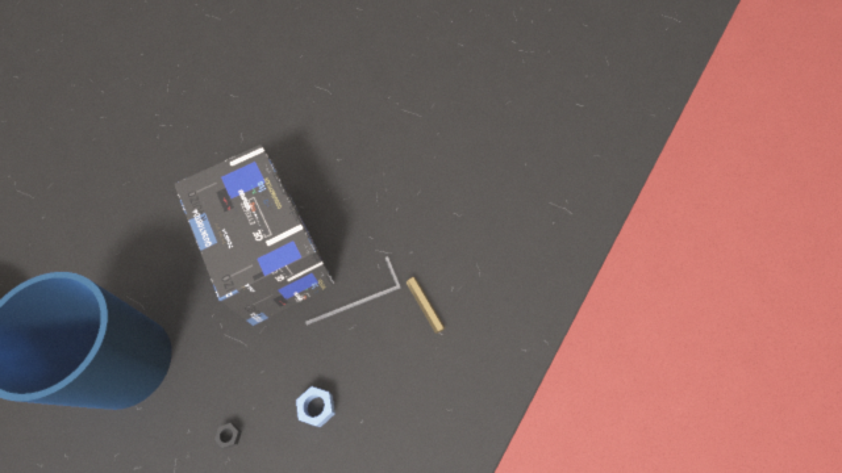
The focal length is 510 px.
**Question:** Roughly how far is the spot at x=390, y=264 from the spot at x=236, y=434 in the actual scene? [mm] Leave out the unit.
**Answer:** 181

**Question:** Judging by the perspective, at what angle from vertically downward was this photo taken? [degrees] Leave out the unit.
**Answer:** 25

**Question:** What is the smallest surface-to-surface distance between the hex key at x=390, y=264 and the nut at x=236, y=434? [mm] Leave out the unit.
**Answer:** 94

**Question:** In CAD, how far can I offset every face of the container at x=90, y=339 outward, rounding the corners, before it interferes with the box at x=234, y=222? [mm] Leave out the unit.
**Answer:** 63

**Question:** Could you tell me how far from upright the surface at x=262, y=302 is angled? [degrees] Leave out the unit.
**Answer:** 0

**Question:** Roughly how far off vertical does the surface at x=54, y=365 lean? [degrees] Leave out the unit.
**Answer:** 3

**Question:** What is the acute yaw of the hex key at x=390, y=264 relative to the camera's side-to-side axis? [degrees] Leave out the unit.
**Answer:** 22

